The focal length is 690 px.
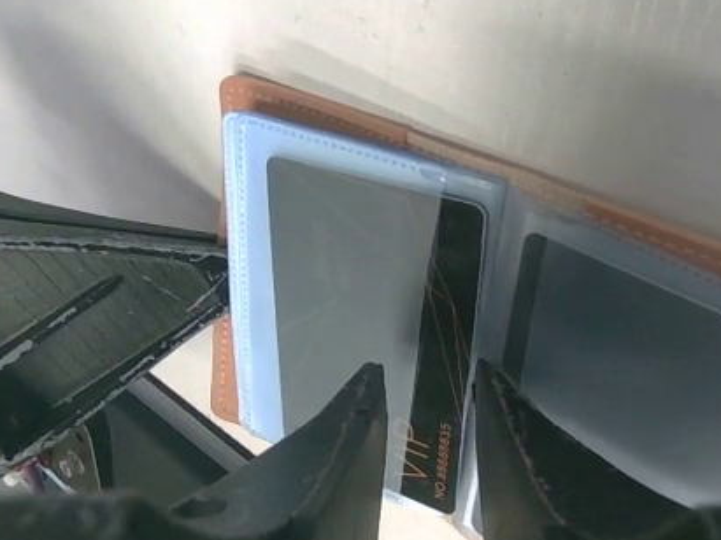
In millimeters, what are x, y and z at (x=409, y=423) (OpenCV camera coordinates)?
(12, 38, 168)

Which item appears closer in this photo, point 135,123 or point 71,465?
point 135,123

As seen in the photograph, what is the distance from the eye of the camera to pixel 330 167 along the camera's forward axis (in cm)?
15.1

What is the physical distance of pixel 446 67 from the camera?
0.141m

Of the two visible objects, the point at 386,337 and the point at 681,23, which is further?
the point at 386,337

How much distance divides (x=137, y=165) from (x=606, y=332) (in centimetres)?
16.5

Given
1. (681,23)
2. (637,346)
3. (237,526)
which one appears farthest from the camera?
(637,346)

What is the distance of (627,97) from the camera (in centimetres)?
11.8

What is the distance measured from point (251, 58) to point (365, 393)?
0.099 meters

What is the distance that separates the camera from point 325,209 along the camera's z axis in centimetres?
15.9

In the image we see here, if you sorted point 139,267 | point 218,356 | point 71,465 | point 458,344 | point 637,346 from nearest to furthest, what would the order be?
point 637,346
point 458,344
point 139,267
point 218,356
point 71,465

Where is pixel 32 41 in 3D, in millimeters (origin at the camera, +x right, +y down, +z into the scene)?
(-111, -78, 247)

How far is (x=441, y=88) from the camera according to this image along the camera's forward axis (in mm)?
144

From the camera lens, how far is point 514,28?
12.8 centimetres

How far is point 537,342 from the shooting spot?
143 mm

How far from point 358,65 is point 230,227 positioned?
0.174ft

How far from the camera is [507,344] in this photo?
148 millimetres

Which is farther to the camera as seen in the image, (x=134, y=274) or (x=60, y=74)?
(x=60, y=74)

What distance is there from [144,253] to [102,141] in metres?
0.073

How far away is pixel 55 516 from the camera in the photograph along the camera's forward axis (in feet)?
0.114

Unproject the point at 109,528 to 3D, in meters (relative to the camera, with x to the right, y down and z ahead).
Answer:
(-0.012, 0.013, 0.035)

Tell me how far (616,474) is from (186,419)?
226 millimetres

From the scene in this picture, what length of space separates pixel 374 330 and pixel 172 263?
61mm
